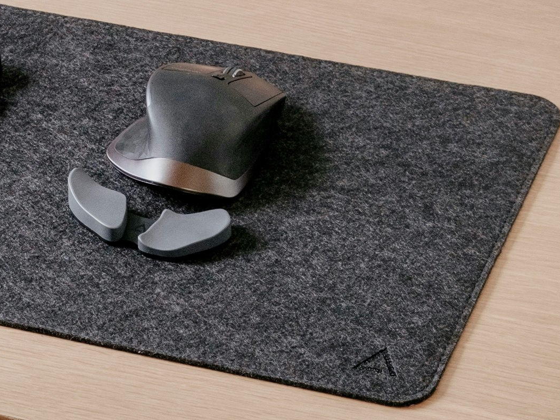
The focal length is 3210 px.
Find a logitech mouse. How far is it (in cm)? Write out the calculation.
Pixel: (199, 130)
Endpoints: (116, 164), (283, 95)
Apparent size = √((283 - 116)² + (164 - 95)²) = 181 px
Real size ≈ 9.5 cm
Depth = focal length · real size / apparent size = 3210 · 9.5 / 181 = 168.5 cm
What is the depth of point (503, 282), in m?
1.618
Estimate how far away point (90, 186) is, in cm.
166.1
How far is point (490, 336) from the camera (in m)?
1.581
